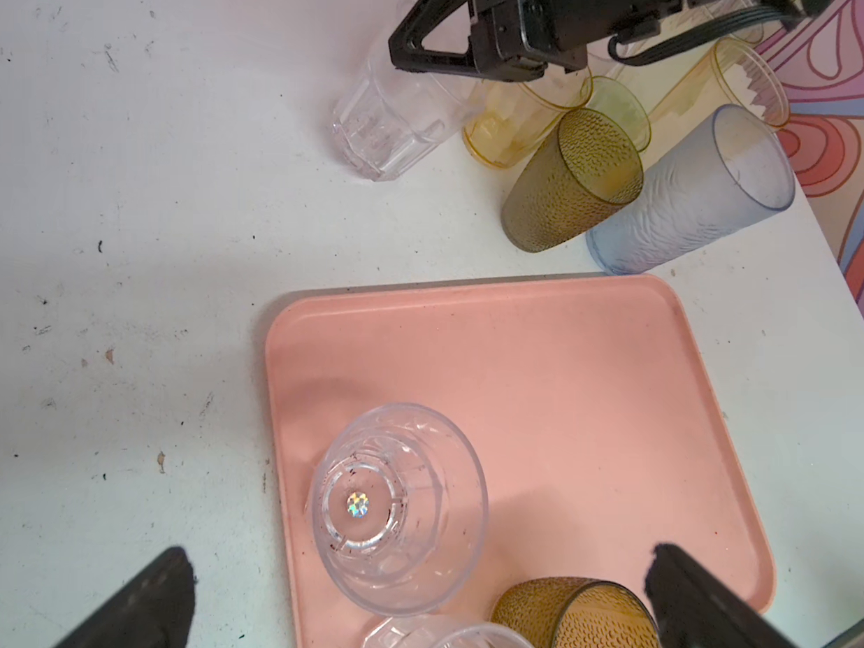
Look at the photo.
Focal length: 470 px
Looking down the gripper's axis, how far ahead of the tips is the salmon-pink tray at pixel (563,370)? Use cm. Roughly is fine. Reply in plain English. 25 centimeters from the fingertips.
Looking down the gripper's axis, how far ahead of the tips is the dimpled olive-brown tumbler at pixel (586,623)? Use cm. Roughly is fine. Reply in plain English. 8 centimeters from the fingertips.
How far across, left or right, is the salmon-pink tray from the jaws? Use cm. Roughly is fine. Reply in plain English. Roughly 12 centimeters to the right for the salmon-pink tray.
what's the side-to-side gap from the fingers to the dimpled olive-brown tumbler at pixel (586,623)
Use cm. Roughly is fine. Reply in plain English. Probably 8 centimeters to the right.
wrist cam says up or down from the tool axis for the dimpled olive-brown tumbler at pixel (586,623)? Reply in plain English. Move the hand down.
